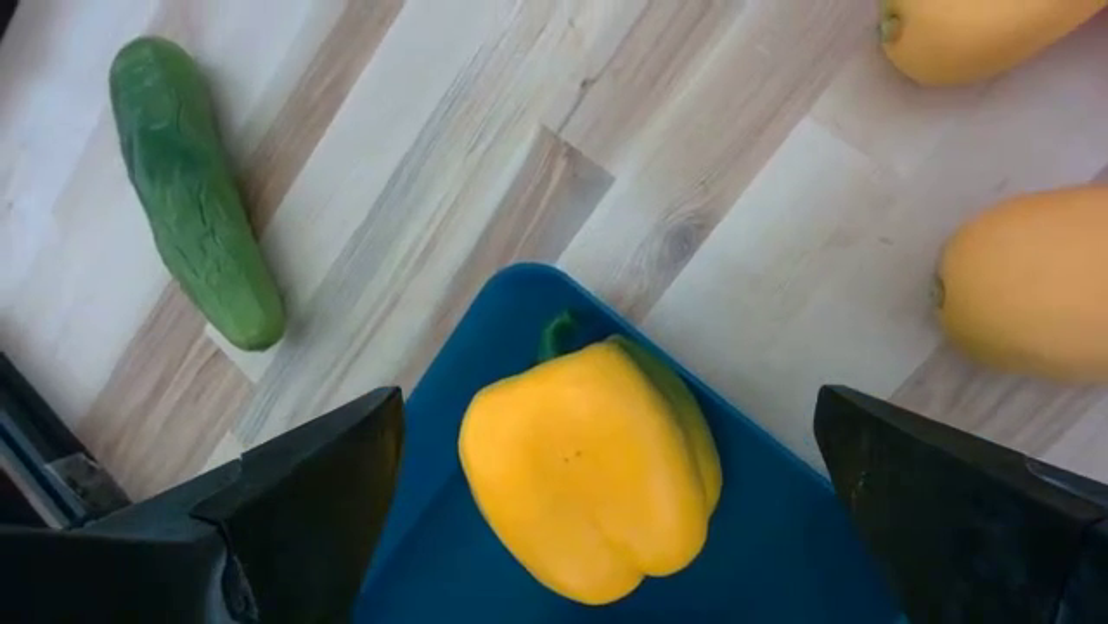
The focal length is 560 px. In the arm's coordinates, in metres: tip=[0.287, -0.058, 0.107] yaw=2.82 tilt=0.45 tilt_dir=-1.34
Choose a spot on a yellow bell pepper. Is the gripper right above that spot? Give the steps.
Yellow bell pepper: pixel (589, 468)
Spot straight below the gripper: (641, 389)
Gap right in the picture ≈ -0.015 m
Gap up in the picture ≈ -0.023 m
Picture right, in the arm's axes = (cos(yaw), sin(yaw)) = (cos(2.82), sin(2.82)) = (-0.949, 0.316)
Picture up, in the arm's axes = (-sin(yaw), cos(yaw)) = (-0.316, -0.949)
Move = gap right × picture right + gap up × picture up = -0.015 × (-0.949, 0.316) + (-0.023) × (-0.316, -0.949) = (0.022, 0.017) m
New position = tip + move = (0.287, -0.058) + (0.022, 0.017) = (0.309, -0.041) m
Distance to move = √(0.022² + 0.017²) = 0.028 m
Lined up (within 0.02 m)? 0.028 ≥ 0.02, so no
